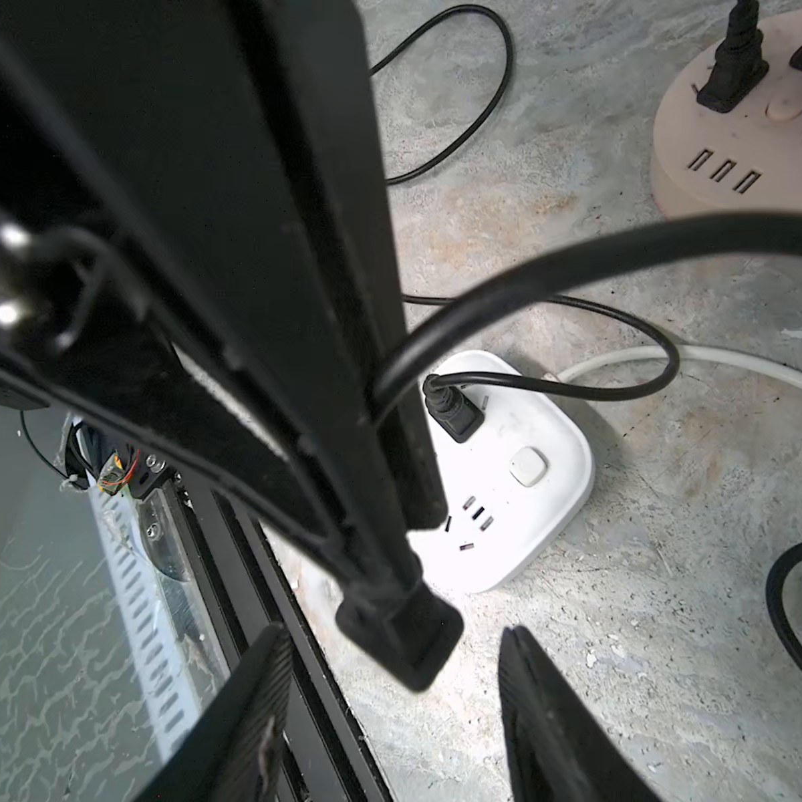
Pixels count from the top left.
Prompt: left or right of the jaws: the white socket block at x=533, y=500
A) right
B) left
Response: A

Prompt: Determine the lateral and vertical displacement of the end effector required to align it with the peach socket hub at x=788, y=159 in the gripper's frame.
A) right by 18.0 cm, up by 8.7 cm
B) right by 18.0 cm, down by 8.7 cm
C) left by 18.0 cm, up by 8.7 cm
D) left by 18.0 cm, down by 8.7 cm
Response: A

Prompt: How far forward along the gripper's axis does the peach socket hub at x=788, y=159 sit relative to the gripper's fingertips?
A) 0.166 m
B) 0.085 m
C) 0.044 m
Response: A

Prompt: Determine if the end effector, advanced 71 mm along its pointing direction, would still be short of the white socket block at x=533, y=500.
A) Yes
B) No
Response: A

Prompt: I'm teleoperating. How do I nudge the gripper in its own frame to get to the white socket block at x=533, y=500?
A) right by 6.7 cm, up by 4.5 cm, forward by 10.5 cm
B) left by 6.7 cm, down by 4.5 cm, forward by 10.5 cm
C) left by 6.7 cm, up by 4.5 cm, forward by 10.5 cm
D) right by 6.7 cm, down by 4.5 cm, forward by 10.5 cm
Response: D

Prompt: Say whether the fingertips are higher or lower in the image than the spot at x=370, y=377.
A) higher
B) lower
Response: B

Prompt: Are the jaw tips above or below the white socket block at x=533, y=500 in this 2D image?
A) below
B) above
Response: A

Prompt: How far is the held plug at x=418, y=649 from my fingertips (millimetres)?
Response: 9 mm

